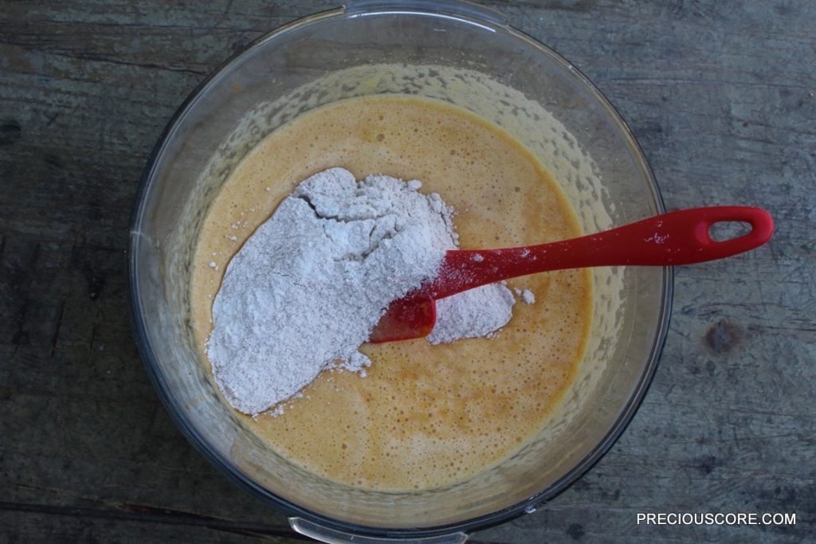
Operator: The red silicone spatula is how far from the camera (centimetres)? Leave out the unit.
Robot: 55.2
